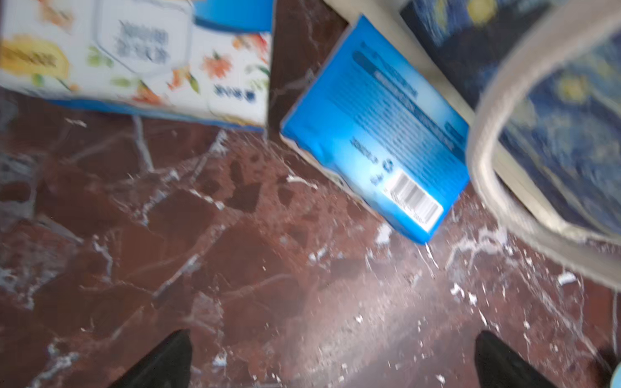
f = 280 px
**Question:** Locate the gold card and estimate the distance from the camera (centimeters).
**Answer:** I don't see the gold card anywhere in the frame.

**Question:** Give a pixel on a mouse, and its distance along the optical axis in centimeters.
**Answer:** I don't see the mouse anywhere in the frame.

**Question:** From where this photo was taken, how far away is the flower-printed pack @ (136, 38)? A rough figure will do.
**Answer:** approx. 16 cm

